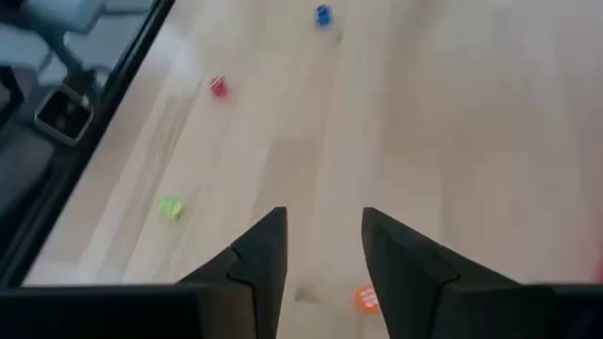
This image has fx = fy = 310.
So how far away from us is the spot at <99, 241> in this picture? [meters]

~0.261 m

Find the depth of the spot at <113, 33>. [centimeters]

~38.1 cm

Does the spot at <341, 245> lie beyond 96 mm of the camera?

Yep

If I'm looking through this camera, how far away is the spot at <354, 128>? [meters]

~0.264 m

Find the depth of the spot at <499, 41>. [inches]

~10.9 in

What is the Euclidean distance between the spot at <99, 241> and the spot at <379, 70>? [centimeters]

~29.2 cm

